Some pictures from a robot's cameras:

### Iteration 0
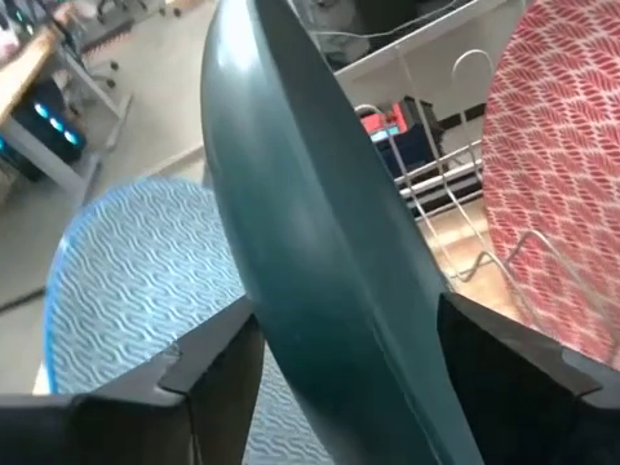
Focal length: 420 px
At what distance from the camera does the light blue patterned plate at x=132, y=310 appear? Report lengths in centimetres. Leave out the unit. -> 17.1
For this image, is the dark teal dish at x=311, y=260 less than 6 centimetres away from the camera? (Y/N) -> N.
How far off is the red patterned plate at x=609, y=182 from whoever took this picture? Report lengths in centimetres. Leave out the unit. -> 18.6

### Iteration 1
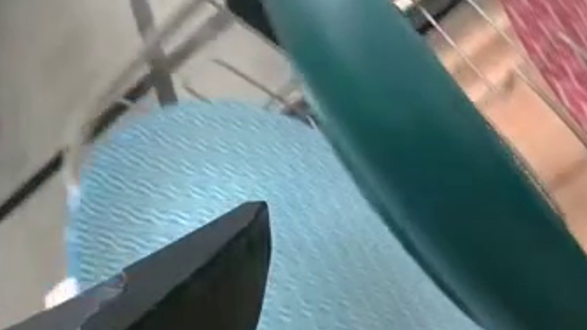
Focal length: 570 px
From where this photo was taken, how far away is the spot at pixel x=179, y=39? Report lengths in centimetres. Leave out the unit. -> 186.8
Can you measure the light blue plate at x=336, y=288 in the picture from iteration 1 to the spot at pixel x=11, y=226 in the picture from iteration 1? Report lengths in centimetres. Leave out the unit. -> 214.4
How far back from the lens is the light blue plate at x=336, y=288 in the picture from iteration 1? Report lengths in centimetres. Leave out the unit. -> 26.9

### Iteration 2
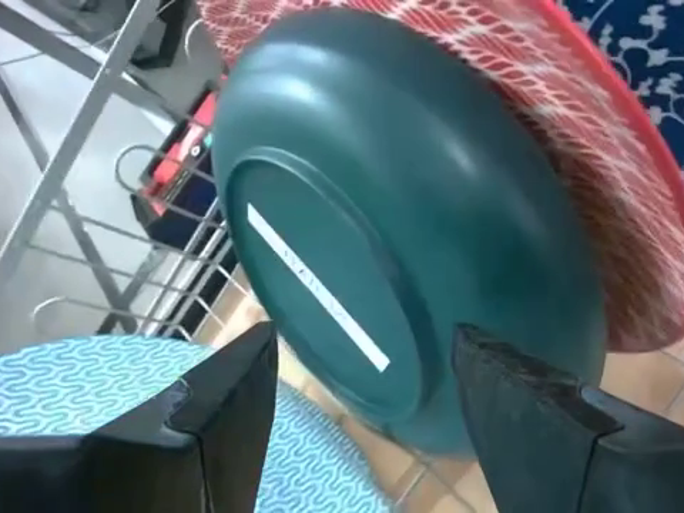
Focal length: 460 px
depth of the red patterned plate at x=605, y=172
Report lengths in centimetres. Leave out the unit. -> 10.9
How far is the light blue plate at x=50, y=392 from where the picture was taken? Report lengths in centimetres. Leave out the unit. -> 20.7
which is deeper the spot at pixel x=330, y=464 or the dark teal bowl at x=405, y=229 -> spot at pixel x=330, y=464
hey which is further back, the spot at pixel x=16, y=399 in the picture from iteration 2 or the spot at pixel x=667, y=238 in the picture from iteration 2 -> spot at pixel x=16, y=399 in the picture from iteration 2
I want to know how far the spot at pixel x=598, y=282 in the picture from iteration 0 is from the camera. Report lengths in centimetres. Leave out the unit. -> 20.6

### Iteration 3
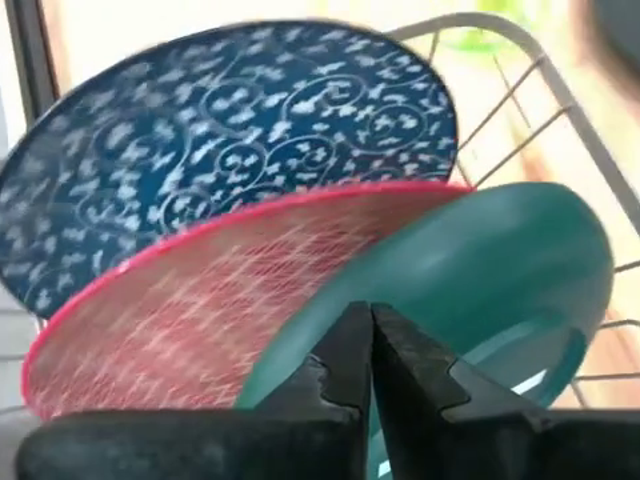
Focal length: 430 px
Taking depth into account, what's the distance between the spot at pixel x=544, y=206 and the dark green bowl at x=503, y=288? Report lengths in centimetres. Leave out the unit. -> 3.0
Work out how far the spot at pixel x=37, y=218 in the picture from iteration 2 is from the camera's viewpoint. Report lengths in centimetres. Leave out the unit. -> 24.2
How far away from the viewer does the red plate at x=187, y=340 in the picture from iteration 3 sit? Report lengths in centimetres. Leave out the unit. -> 14.5

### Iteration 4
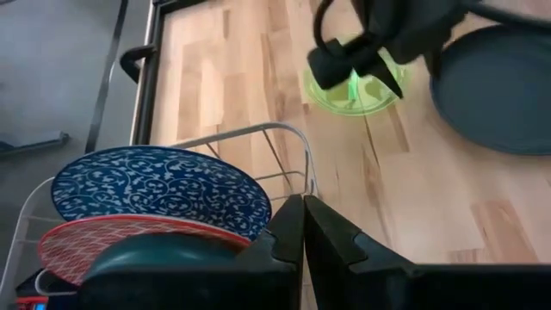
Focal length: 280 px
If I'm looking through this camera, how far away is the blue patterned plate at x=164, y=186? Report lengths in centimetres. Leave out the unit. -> 24.6
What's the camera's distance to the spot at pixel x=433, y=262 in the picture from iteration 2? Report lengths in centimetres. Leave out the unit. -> 12.9
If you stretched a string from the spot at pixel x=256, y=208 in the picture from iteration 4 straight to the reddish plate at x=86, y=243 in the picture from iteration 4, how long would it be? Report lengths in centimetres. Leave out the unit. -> 14.3
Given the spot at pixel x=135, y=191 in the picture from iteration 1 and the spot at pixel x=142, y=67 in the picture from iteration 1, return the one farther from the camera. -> spot at pixel x=142, y=67 in the picture from iteration 1
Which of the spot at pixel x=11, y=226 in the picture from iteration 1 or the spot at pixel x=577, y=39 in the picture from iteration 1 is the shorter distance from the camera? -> spot at pixel x=577, y=39 in the picture from iteration 1
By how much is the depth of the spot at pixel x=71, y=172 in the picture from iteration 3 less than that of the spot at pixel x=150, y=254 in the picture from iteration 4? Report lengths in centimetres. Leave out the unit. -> 4.5
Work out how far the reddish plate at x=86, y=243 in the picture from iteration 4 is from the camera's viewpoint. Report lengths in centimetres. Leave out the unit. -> 22.0
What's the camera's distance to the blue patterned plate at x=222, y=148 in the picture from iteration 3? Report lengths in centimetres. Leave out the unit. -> 17.4
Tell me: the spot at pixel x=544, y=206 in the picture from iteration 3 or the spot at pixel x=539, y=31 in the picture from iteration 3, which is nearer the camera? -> spot at pixel x=544, y=206 in the picture from iteration 3
